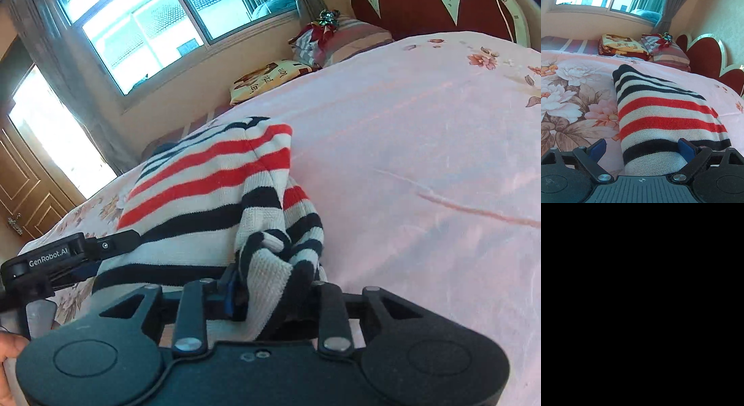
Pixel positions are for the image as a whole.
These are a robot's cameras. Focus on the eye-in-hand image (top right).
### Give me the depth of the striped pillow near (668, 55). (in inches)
49.5

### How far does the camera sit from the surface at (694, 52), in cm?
153.1

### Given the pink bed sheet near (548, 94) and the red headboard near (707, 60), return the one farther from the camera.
red headboard

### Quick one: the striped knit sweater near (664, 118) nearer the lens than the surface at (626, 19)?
yes

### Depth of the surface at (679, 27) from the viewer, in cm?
177.2

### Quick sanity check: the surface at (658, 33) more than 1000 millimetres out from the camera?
yes

